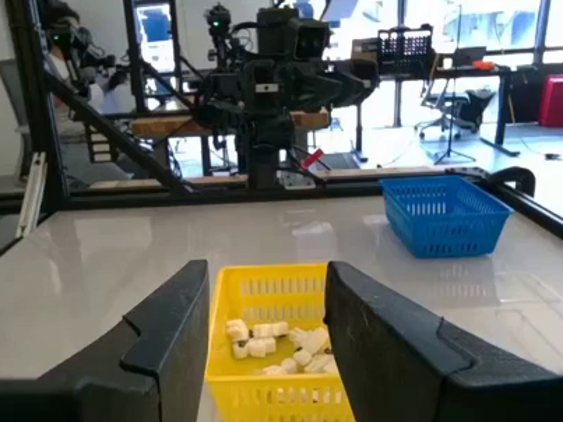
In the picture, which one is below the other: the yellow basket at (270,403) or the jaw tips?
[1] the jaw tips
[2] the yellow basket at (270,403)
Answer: 2
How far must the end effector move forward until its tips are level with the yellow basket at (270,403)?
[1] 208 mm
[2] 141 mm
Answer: 2
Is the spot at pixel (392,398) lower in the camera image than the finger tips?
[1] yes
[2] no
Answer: 1
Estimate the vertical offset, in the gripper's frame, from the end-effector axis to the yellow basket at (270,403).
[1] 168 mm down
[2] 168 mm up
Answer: 1
